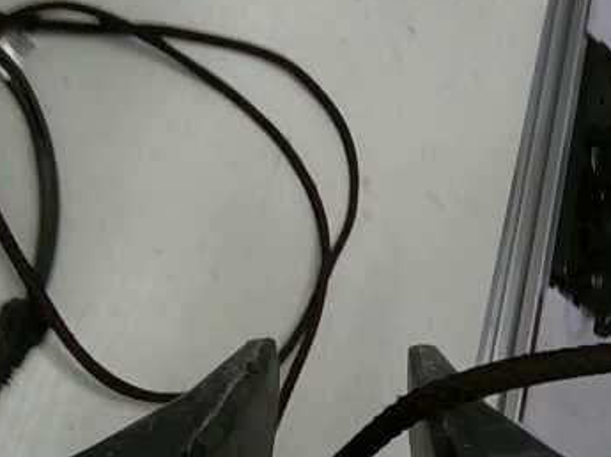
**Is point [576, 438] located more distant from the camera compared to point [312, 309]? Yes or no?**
yes

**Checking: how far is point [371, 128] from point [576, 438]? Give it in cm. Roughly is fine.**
24

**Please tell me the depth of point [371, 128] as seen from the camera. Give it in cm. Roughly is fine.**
35

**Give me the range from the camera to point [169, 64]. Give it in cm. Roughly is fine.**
29

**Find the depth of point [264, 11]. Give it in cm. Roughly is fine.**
33

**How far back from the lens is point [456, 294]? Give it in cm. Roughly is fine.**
37

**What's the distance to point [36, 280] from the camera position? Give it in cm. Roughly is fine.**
24

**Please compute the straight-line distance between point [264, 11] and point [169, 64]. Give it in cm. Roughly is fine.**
6

